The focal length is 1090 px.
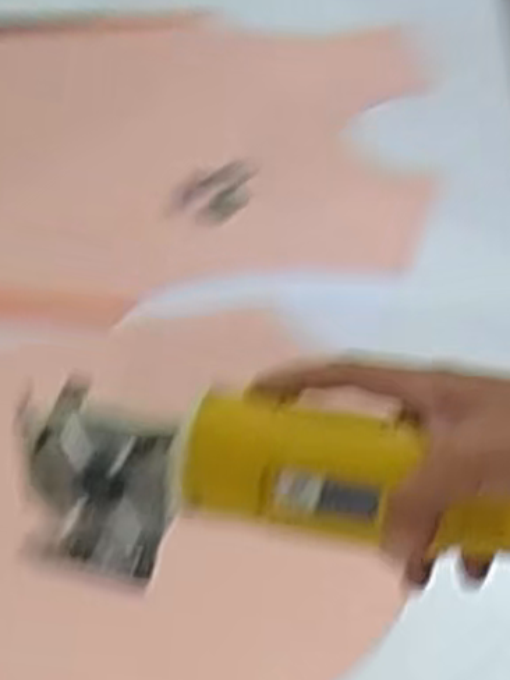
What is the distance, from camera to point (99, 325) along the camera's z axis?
3.262ft

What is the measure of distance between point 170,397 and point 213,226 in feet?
0.595

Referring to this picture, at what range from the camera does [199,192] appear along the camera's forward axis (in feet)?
3.491

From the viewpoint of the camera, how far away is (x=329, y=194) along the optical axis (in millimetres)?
1036

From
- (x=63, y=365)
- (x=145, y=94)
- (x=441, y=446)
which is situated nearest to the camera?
(x=441, y=446)

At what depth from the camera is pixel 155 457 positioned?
529mm

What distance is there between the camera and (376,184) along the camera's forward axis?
1039 mm

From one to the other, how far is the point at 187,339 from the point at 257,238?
0.154 meters

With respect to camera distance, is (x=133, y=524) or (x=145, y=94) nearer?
(x=133, y=524)

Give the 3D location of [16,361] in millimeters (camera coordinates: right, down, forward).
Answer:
(-201, 16, 968)

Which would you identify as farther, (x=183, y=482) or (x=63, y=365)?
(x=63, y=365)

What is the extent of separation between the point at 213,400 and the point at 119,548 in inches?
3.25

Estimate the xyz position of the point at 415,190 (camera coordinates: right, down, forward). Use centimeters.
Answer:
(15.7, -14.7, 104.9)

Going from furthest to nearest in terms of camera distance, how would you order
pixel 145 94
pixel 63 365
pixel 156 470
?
pixel 145 94 > pixel 63 365 > pixel 156 470

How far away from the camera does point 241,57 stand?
1.490 m

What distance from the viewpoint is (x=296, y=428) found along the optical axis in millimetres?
528

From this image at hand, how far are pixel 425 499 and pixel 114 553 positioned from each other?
0.151 meters

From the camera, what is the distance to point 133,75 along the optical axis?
140.5 centimetres

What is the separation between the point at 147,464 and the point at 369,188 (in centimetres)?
57.4

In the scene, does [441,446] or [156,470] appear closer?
[441,446]

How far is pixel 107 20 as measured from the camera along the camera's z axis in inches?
52.04

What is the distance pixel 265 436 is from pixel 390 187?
0.569 meters

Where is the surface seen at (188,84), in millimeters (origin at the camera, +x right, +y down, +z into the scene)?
(-91, -353, 1498)
